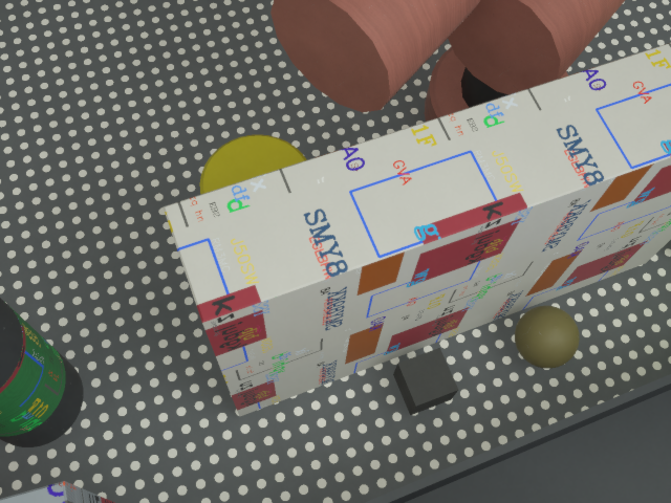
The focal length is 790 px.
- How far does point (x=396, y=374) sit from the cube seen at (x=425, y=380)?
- 1.0 inches
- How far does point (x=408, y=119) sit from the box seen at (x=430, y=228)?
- 10.4 inches
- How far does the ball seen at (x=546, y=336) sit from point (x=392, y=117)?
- 8.0 inches
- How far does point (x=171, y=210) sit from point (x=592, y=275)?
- 11.8 inches
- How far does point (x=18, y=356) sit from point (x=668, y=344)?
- 15.8 inches
